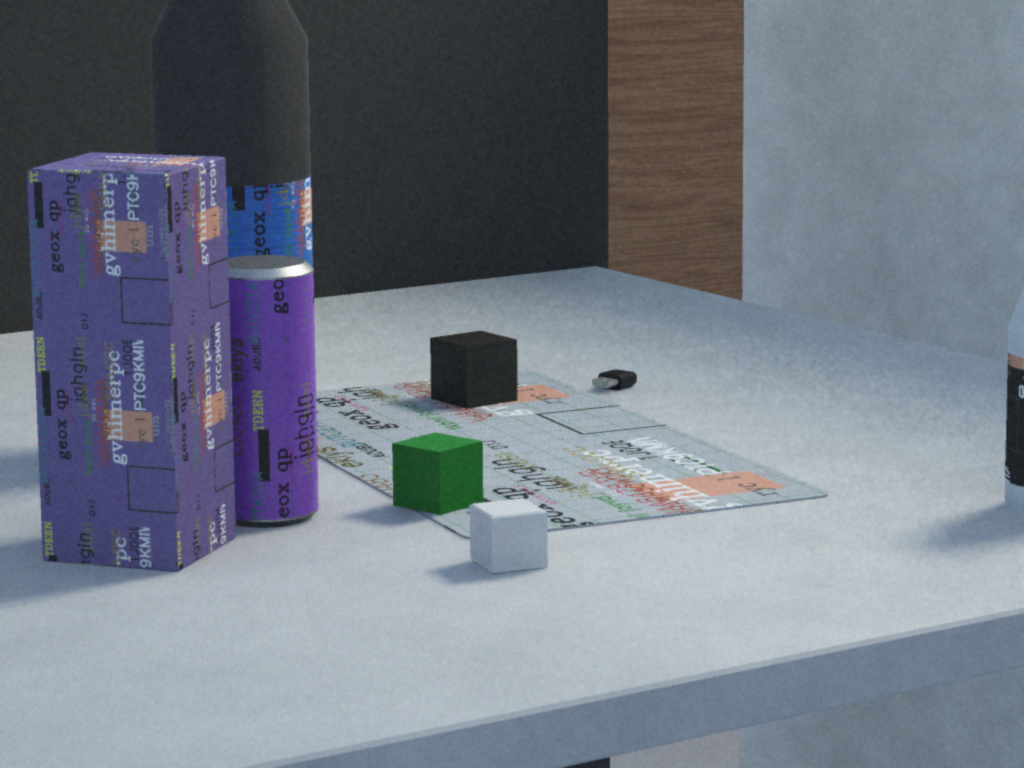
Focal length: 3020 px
Please report the distance between the lens and the plug at pixel (615,379). Use a full sentence. Answer: The camera is separated from the plug at pixel (615,379) by 1.88 m.
What is the depth value of the block at pixel (437,473)? Use a full sentence. Answer: Measured from the camera, the block at pixel (437,473) is 1.56 m away.
Tell me the distance from the viewpoint to the box at pixel (132,359). Use a full sentence. Answer: From the lens, the box at pixel (132,359) is about 1.45 m away.
Tell me the distance between the camera and the surface at (249,297). Tell me briefly. Answer: The surface at (249,297) sits 1.52 m from the camera.
Calculate the distance from the plug at pixel (615,379) to the block at pixel (437,473). Use a full sentence. Answer: A string stretched from the plug at pixel (615,379) to the block at pixel (437,473) would measure 0.33 m.
what is distance of the surface at (156,431) to the camera
Use a full sentence. Answer: The surface at (156,431) lies at roughly 1.45 m from the camera.
Work out how far the box at pixel (132,359) is from the surface at (156,431). Use a full sentence. Answer: The real-world distance between the box at pixel (132,359) and the surface at (156,431) is approximately 0.04 m.
